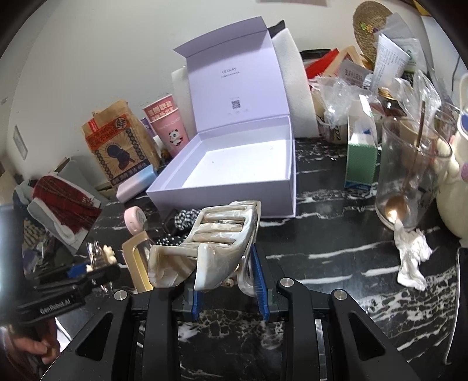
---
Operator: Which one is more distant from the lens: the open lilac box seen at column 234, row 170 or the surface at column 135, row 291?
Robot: the open lilac box seen at column 234, row 170
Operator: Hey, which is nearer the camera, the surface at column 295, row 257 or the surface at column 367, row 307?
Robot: the surface at column 367, row 307
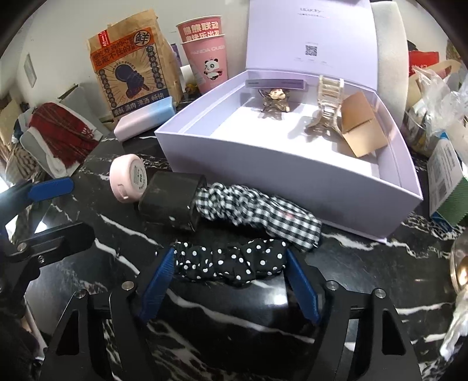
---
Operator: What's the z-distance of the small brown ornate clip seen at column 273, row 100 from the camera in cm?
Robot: 21.9 centimeters
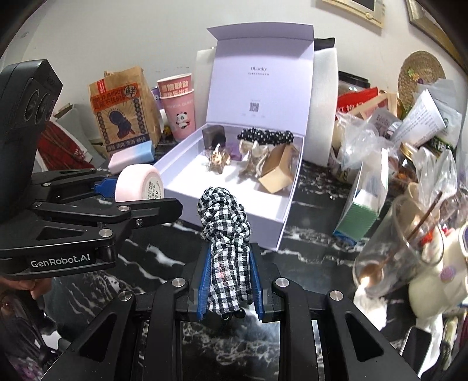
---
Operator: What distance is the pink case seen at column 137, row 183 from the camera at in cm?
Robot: 11.5 centimeters
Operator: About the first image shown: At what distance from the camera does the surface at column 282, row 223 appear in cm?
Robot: 21.9 centimeters
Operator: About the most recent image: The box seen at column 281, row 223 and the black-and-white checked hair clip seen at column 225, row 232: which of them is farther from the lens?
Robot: the box
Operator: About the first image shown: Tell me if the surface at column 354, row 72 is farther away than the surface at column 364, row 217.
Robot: yep
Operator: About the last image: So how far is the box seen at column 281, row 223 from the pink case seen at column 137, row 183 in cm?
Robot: 14.4 centimeters
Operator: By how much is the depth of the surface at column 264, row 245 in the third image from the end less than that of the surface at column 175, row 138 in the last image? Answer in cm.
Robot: 25.4 centimeters
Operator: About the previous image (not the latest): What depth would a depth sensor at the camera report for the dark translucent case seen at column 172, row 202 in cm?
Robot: 12.5 centimeters
